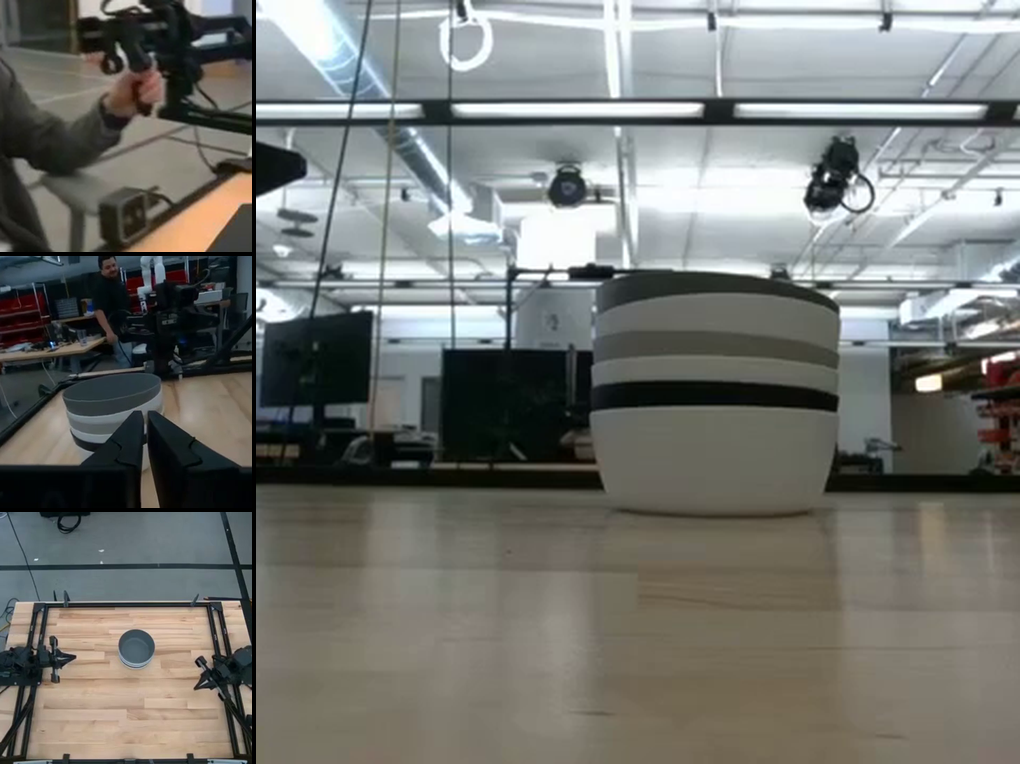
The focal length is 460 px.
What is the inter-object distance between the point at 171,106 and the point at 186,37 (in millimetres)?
145

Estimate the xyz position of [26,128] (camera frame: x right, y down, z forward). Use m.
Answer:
(-0.166, 0.006, 0.846)

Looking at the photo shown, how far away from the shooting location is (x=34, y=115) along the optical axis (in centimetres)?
85.7

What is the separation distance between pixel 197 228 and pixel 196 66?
0.501 m

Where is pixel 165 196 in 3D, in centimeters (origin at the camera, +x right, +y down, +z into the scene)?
(4.8, 8.4, 54.7)

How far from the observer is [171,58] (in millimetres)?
939

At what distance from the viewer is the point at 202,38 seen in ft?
3.242

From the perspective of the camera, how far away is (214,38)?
1020mm

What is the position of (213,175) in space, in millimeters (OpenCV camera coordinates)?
(127, 71, 654)

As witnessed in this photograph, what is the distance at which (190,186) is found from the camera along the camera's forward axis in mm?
617

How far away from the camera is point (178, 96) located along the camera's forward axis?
95.6cm

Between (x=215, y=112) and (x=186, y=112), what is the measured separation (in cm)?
6.2

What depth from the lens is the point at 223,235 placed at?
8.5 cm

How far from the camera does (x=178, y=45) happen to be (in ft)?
3.049

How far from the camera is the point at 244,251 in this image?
2.98 inches
